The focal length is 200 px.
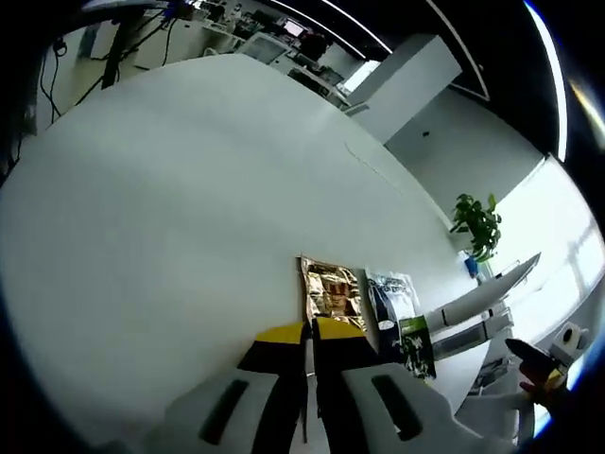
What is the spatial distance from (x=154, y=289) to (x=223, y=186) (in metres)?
0.099

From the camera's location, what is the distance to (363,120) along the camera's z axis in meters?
2.475

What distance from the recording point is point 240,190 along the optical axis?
163 mm

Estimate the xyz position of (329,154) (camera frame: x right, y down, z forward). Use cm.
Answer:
(4.2, -13.3, 35.1)

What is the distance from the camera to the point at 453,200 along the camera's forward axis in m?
2.146

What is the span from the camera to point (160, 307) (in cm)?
7.8

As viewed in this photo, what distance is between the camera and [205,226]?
4.88 inches

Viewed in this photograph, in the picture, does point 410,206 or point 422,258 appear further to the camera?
point 410,206

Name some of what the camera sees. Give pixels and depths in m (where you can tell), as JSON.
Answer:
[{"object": "table", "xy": [170, 189], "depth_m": 0.119}, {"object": "white tube", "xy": [482, 298]}, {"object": "dark sachet", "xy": [399, 317], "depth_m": 0.186}, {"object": "gold packet", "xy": [331, 291], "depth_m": 0.159}, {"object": "plant", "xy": [477, 222], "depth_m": 0.739}]

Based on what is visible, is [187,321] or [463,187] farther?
[463,187]

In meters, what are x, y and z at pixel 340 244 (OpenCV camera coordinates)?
(0.036, 0.018, 0.207)

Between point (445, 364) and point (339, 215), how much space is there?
30.0 cm

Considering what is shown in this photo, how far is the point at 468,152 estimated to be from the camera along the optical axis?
2.037 meters

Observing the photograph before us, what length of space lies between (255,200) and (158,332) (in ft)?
0.421

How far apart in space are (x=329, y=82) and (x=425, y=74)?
1.688 m

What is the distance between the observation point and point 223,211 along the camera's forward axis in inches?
5.52

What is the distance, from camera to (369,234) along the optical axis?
26.2 centimetres
